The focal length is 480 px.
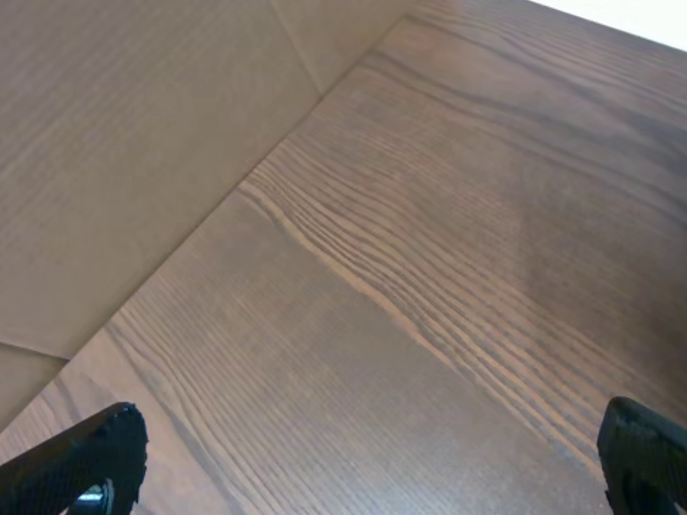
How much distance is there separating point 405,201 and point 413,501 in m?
0.24

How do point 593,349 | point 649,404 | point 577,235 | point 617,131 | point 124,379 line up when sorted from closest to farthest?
point 649,404
point 593,349
point 577,235
point 617,131
point 124,379

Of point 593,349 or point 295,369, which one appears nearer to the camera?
point 593,349

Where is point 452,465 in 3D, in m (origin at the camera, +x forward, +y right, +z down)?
(0.332, 0.077, 0.147)

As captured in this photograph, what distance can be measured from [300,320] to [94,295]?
205mm

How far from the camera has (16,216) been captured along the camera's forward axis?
1.217 feet

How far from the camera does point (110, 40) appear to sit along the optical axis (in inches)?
13.68

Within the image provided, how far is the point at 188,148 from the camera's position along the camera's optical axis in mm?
441

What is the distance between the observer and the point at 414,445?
346mm

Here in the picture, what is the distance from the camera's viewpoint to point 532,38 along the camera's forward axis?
1.534 feet

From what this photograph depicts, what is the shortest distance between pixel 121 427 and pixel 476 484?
0.30 meters

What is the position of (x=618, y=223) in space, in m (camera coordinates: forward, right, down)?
(0.365, 0.217, -0.027)

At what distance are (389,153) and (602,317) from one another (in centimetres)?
23.8

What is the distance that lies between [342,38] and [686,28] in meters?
0.32

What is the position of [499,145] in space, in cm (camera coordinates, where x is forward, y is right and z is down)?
(42.8, 14.2, -10.1)

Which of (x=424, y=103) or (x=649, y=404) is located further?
(x=424, y=103)

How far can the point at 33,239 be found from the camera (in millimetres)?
390

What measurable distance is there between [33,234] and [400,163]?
12.48 inches

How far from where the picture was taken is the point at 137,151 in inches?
16.07

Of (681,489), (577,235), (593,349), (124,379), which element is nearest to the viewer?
(681,489)

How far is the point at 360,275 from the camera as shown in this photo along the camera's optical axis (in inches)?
16.41

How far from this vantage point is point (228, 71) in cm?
42.4
